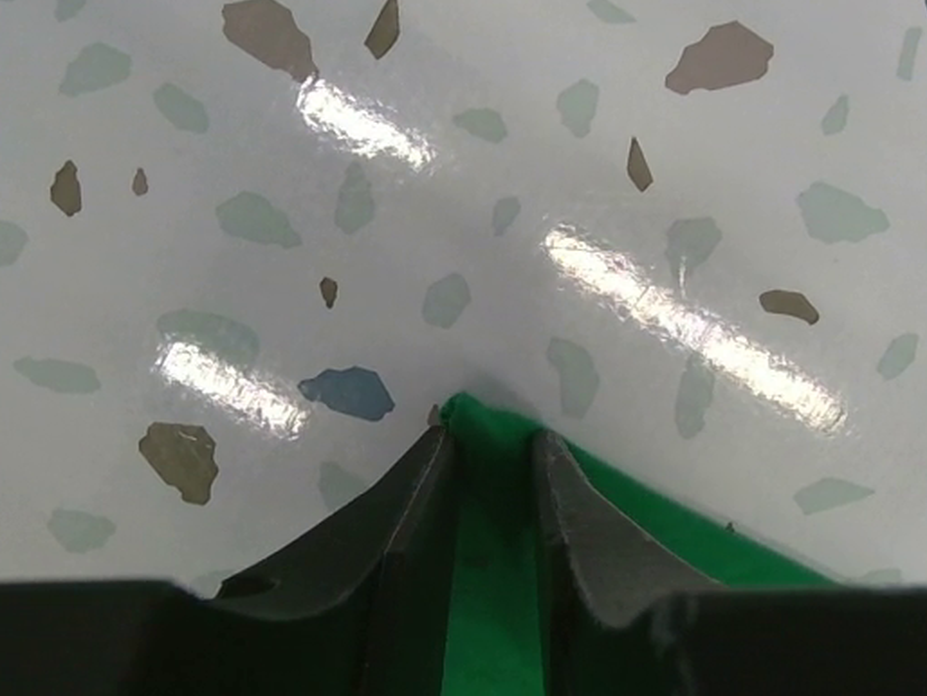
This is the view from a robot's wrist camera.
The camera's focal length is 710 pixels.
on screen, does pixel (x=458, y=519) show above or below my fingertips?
below
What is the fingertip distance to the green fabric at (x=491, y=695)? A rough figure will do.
around 62 mm
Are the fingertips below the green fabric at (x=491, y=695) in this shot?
no
